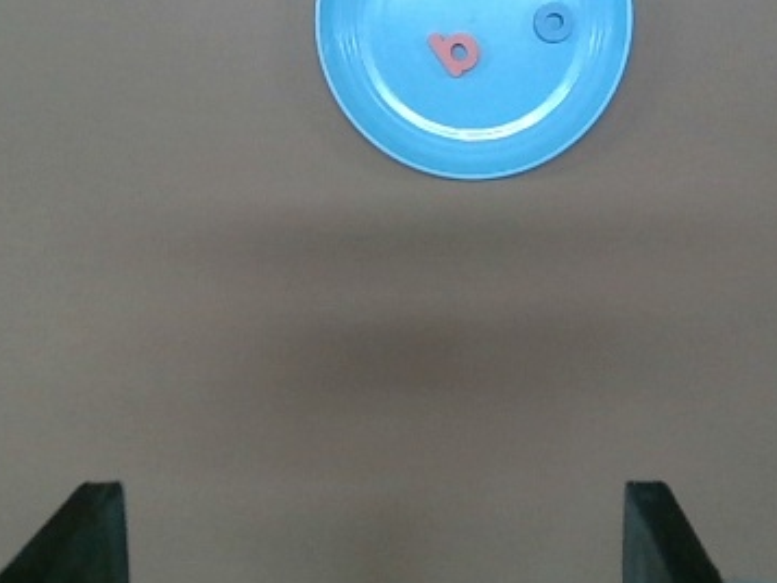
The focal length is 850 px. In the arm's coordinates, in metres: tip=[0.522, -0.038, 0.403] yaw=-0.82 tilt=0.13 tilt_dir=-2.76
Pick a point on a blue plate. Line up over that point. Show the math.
Blue plate: at (479, 142)
Spot straight below the gripper: (443, 153)
Gap right in the picture ≈ 0.025 m
Gap up in the picture ≈ 0.006 m
Picture right, in the arm's axes = (cos(yaw), sin(yaw)) = (cos(-0.82), sin(-0.82)) = (0.682, -0.731)
Picture up, in the arm's axes = (-sin(yaw), cos(yaw)) = (0.731, 0.682)
Move = gap right · picture right + gap up · picture up = 0.025 · (0.682, -0.731) + 0.006 · (0.731, 0.682) = (0.021, -0.014) m
Goal = tip + move = (0.522, -0.038) + (0.021, -0.014) = (0.543, -0.052) m
Distance to move = √(0.021² + (-0.014)²) = 0.025 m
Lined up before the move (within 0.02 m)? 0.025 ≥ 0.02, so no
